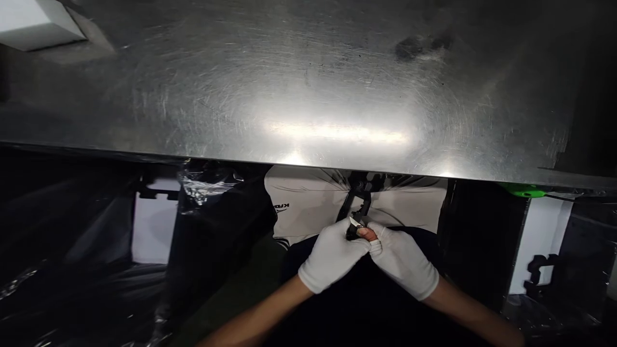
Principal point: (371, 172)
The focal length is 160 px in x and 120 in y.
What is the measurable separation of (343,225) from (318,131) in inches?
7.64

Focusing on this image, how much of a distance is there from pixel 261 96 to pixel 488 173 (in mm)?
342

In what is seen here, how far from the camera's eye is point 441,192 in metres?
0.384

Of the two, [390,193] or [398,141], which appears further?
[390,193]

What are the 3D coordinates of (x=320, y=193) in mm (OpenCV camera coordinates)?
(-109, 59, 338)

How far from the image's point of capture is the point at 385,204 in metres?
0.366

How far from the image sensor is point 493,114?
0.765ft

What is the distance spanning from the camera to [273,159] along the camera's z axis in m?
0.198

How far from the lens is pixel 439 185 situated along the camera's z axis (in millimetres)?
374

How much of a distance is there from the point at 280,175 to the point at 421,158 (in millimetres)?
278

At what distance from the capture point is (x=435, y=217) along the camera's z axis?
0.388 m

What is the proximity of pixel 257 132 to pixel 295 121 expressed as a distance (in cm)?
4.9

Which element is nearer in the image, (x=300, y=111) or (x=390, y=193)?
(x=300, y=111)

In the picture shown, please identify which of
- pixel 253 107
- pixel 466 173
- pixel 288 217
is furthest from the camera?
pixel 288 217

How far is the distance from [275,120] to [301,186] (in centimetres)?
18.4

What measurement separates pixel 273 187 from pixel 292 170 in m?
0.063

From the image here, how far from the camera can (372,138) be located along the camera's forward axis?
21.1 cm

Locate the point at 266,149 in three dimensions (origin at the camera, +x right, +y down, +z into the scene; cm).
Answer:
(-13.1, -3.7, 19.7)

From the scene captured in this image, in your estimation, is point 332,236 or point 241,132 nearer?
point 241,132

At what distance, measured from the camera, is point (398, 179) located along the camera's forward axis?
1.238 feet

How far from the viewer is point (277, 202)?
0.339 m

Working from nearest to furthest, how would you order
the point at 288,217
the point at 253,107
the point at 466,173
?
the point at 253,107 < the point at 466,173 < the point at 288,217

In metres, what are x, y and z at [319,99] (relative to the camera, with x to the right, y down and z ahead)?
(-0.065, -0.122, 0.198)
